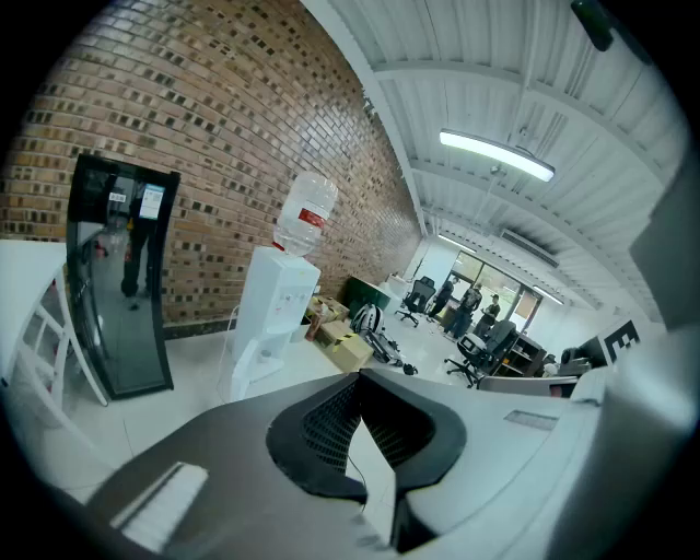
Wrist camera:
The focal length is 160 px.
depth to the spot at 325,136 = 1012 millimetres.
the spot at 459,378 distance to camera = 2007 millimetres.
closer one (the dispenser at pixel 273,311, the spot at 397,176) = The dispenser at pixel 273,311.
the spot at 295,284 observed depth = 810 millimetres.
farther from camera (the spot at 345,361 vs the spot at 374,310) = The spot at 374,310.
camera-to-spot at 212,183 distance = 655 millimetres.
